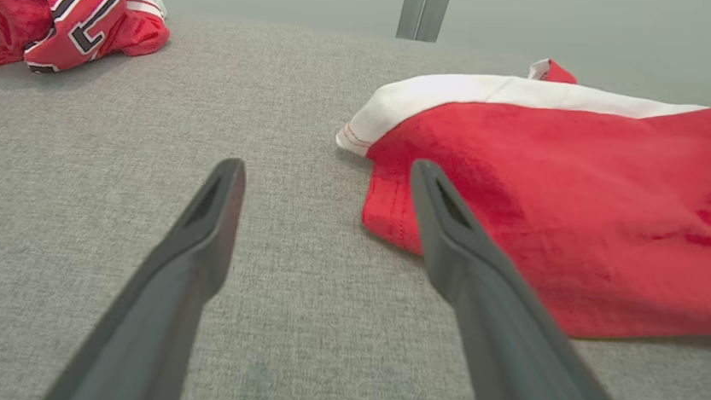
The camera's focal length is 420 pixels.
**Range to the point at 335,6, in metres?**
0.66 m

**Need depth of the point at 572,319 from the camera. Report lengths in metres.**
0.18 m

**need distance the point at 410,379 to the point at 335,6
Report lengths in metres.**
0.64 m

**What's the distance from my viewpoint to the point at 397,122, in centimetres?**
20 cm

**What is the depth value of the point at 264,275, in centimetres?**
18 cm

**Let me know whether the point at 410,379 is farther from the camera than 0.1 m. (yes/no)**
yes

